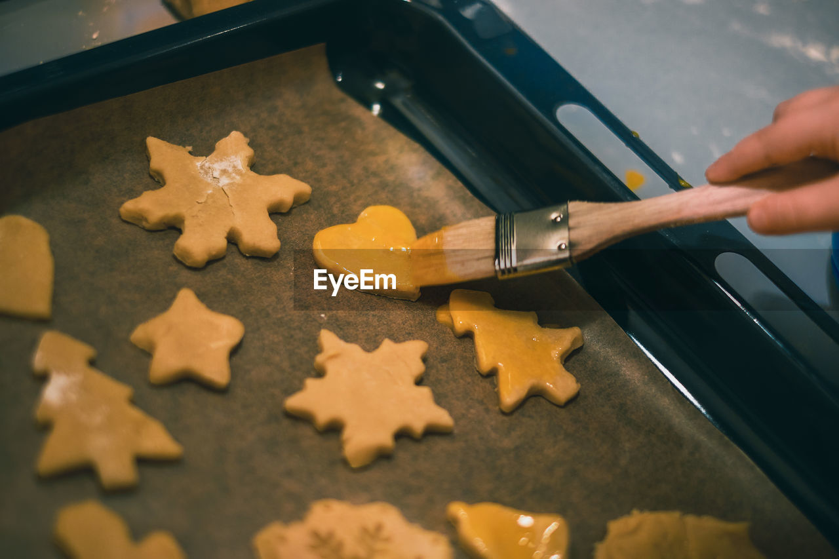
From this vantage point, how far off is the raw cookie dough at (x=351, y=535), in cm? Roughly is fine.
It's roughly 28 cm from the lens.
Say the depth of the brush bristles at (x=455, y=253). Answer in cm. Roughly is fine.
It's roughly 32 cm from the lens.
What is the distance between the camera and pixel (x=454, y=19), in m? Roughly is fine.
It's about 0.37 m away.
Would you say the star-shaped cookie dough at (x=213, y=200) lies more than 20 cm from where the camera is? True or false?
True
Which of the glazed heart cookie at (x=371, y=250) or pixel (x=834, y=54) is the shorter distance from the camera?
The glazed heart cookie at (x=371, y=250).
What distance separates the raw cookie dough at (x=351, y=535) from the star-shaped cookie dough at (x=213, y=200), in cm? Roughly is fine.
About 15 cm.
